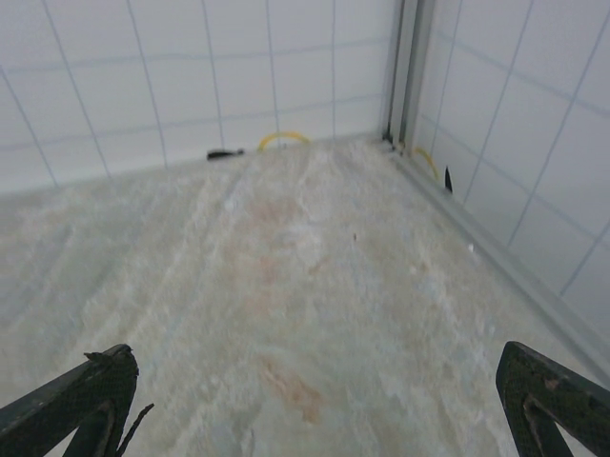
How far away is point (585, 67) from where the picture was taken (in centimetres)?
27.5

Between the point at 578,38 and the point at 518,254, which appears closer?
the point at 578,38

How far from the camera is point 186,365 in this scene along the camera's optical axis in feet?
0.81

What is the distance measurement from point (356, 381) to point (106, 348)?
0.566 ft

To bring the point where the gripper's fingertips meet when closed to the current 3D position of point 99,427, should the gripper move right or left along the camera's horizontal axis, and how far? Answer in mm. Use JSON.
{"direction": "left", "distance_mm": 49}

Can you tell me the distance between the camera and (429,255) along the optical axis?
0.32 m

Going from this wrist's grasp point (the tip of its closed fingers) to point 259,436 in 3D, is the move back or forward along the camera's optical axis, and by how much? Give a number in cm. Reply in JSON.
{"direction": "forward", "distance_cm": 11.6}

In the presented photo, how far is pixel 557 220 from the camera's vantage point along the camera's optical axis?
326 millimetres

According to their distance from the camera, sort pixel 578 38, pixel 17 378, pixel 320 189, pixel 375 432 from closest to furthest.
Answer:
pixel 375 432
pixel 17 378
pixel 578 38
pixel 320 189

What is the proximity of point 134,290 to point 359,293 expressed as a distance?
0.18 meters

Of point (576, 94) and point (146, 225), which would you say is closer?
point (576, 94)

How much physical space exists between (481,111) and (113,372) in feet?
1.34

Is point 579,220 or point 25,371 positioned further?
point 579,220

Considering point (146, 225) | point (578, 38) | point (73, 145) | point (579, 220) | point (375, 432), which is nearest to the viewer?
point (375, 432)

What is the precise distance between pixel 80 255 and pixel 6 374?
0.11m

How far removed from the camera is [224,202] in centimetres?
38.5

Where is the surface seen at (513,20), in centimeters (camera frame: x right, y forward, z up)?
(18.1, 32.7, 18.5)

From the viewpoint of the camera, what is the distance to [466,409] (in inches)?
8.63

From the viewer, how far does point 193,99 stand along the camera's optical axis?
44.2 cm

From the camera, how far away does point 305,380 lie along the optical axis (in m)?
0.24

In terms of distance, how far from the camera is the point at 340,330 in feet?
0.86

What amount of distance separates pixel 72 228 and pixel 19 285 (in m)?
0.07

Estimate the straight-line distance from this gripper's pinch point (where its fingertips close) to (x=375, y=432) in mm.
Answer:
146

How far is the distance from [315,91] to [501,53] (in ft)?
0.72

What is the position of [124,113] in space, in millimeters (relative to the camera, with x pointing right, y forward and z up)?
(-213, 428, 133)

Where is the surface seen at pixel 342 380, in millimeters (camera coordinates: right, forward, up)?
(22, 235, -96)

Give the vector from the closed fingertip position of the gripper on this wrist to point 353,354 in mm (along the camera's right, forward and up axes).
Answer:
(28, 154, -49)
